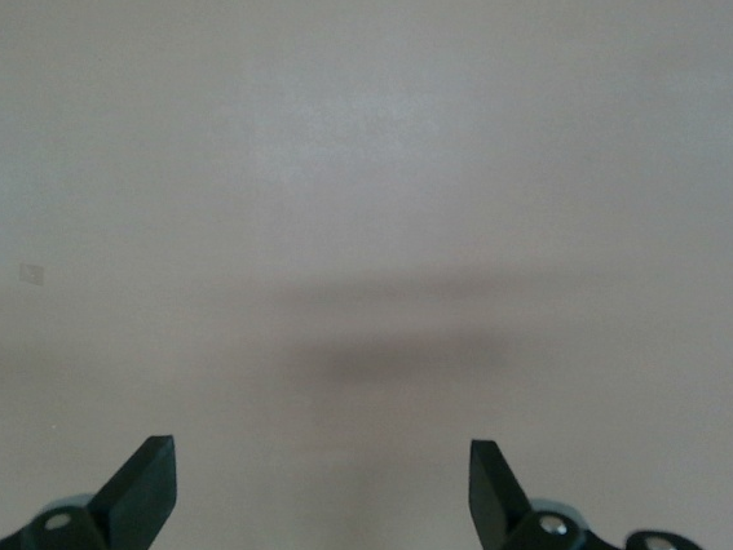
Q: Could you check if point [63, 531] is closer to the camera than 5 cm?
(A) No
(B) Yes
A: A
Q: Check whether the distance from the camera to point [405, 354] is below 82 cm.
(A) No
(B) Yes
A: B
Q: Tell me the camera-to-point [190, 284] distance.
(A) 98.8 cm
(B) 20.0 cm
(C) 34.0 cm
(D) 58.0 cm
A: D
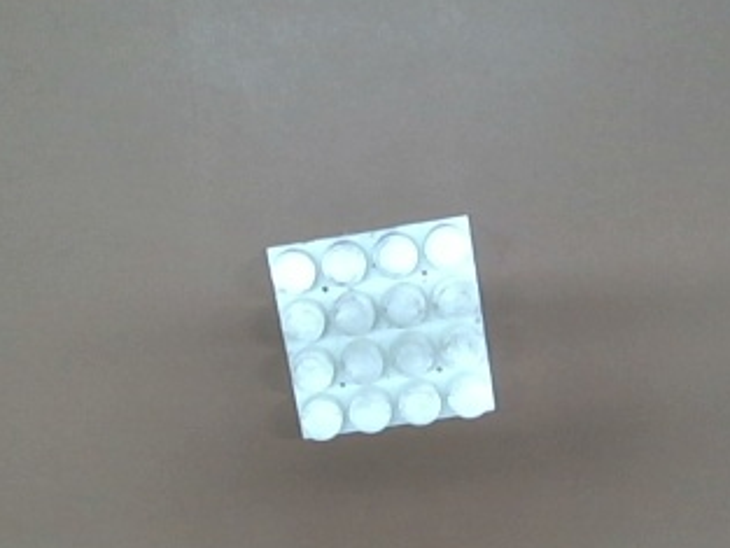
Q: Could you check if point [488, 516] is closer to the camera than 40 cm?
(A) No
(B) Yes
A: A
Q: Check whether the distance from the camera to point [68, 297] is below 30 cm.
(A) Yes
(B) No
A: B
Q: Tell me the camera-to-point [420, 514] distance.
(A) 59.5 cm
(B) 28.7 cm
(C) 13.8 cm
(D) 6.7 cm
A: A
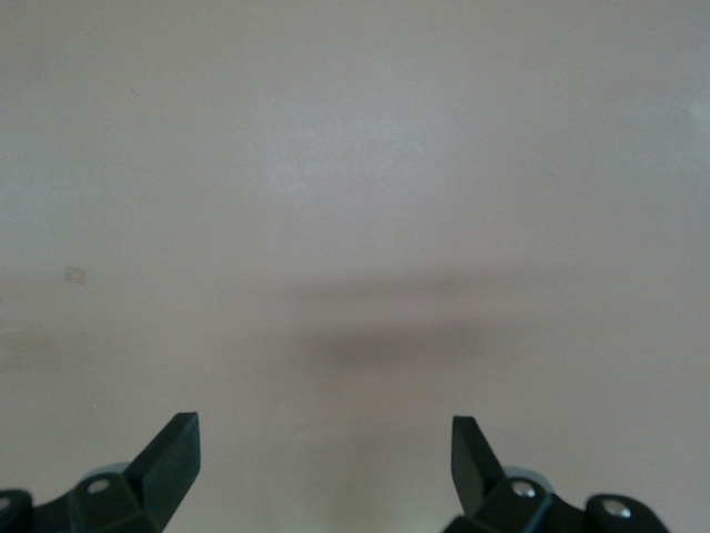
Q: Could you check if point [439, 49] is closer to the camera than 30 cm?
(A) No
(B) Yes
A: A
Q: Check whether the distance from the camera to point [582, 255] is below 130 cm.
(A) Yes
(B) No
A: A
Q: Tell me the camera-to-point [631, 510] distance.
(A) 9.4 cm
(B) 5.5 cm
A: A
